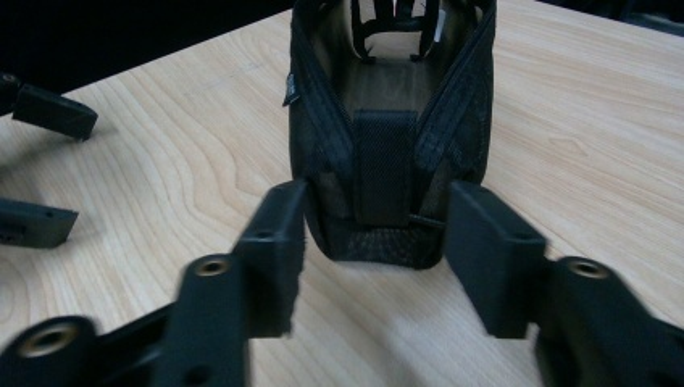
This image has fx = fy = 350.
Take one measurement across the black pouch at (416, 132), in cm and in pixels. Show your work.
Physical span ≈ 6.9 cm
Endpoints: (291, 129), (490, 135)
Span in the image = √((490 - 291)² + (135 - 129)²) = 199 px
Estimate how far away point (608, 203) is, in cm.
17.9
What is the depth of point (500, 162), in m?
0.204
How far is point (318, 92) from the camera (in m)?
0.112
